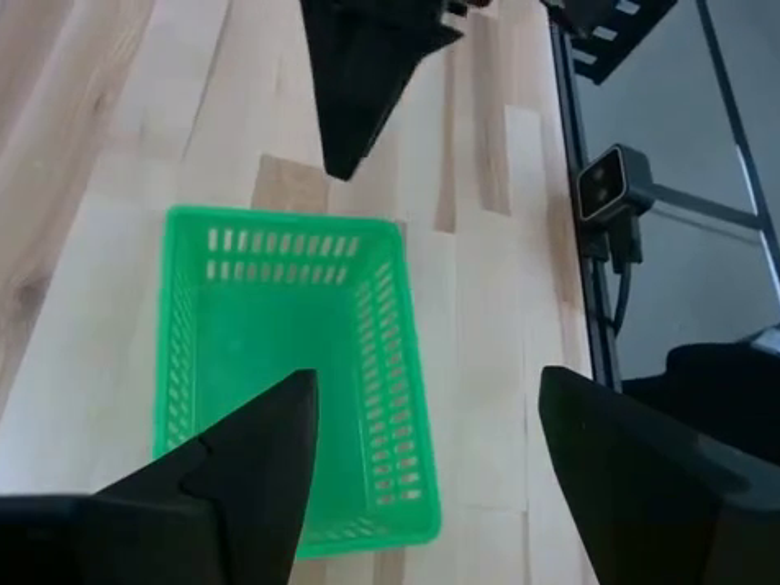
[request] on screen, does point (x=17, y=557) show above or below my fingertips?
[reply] Below.
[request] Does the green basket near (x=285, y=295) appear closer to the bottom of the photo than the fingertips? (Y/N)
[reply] N.
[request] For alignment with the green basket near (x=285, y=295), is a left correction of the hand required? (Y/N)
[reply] Y.
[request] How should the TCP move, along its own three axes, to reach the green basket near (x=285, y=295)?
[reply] Left by 6.5 cm, down by 4.7 cm, forward by 19.2 cm.
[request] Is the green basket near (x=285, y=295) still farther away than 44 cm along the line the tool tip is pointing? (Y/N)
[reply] N.
